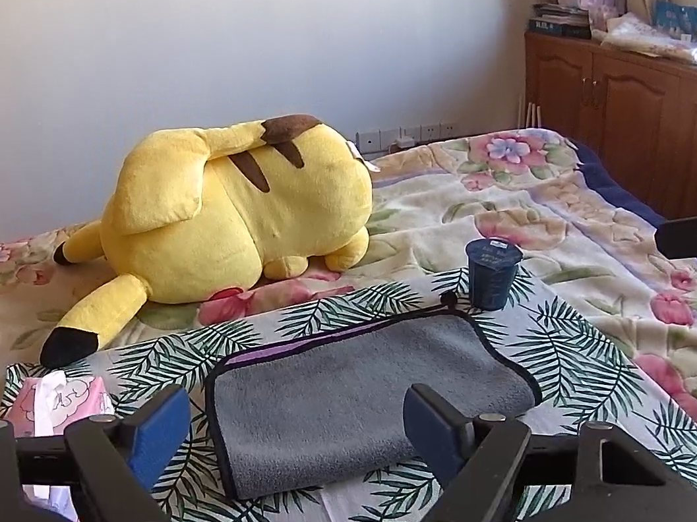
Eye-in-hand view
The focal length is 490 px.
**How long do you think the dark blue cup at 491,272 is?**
8.4 centimeters.

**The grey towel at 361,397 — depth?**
43.7 centimeters.

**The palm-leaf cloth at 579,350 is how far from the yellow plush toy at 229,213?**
45.1 centimeters.

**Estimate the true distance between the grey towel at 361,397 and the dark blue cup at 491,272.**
20.7 centimeters.

